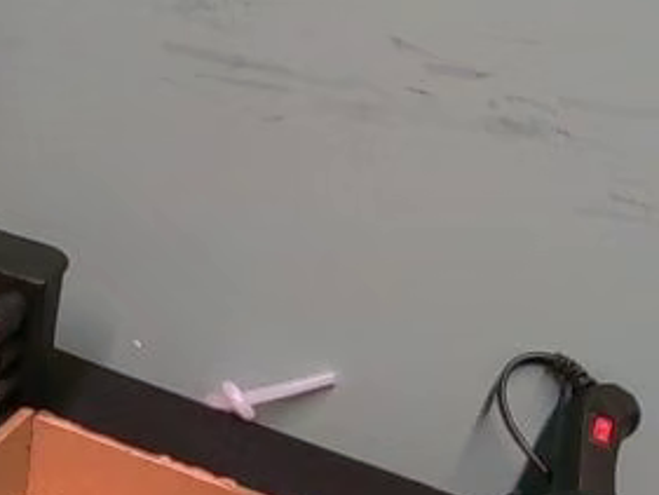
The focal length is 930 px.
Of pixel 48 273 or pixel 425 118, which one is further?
pixel 425 118

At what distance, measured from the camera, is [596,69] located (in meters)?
0.36

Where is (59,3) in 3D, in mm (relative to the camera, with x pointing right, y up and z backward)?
(-120, 108, -408)

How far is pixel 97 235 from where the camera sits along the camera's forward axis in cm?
44.0

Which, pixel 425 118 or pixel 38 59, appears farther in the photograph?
pixel 38 59

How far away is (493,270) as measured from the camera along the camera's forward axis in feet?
1.29

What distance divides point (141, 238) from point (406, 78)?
0.15 m

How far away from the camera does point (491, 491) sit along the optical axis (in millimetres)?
426

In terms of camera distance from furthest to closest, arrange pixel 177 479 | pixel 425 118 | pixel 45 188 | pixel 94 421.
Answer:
pixel 45 188
pixel 94 421
pixel 425 118
pixel 177 479

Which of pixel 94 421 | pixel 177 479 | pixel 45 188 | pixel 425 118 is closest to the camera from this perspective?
pixel 177 479

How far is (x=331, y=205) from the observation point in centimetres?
40.2

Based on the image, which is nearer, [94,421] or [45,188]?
[94,421]

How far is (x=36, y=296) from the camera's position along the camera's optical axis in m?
0.33

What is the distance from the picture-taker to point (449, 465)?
427mm

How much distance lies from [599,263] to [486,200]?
5.1 centimetres

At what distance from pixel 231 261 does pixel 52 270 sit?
0.10 m

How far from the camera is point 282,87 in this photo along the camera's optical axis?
39.2cm

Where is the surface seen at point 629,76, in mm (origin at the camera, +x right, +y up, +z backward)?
(110, 63, -355)

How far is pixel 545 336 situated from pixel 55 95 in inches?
9.61

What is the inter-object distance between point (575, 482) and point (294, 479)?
0.12 m

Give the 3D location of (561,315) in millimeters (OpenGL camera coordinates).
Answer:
(95, -29, -390)

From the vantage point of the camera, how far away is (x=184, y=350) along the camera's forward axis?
44.6 centimetres
